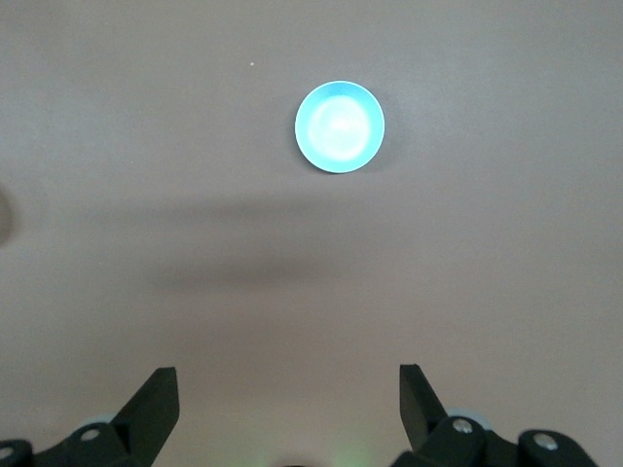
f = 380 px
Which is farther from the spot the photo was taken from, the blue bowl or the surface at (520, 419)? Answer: surface at (520, 419)
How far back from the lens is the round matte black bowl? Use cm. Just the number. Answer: Not found
